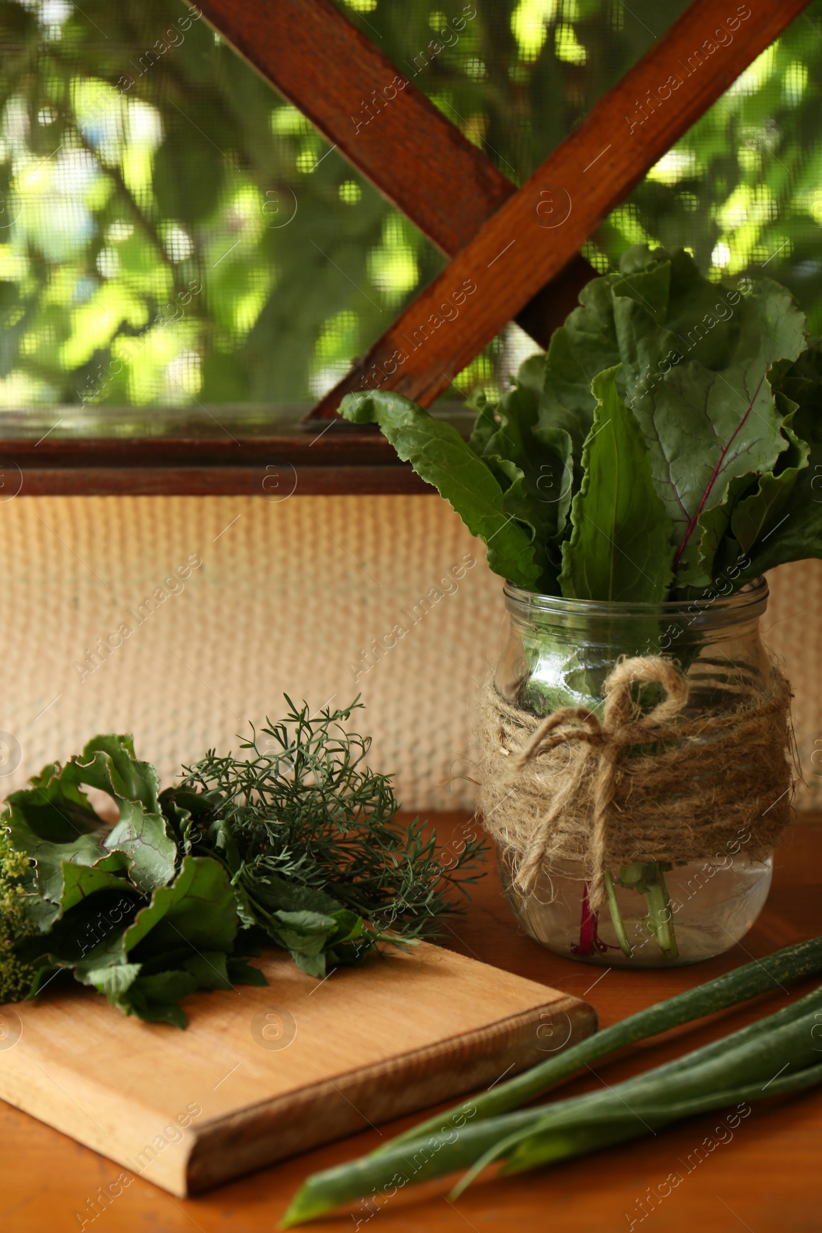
the dill sprig located at (329,825) distance to camera = 612 millimeters
the dill sprig located at (329,825) to the dark green leaf located at (616,513) dist = 162 millimeters
camera-to-jute twine wrapped around jar located at (631,784) distance = 541 millimeters
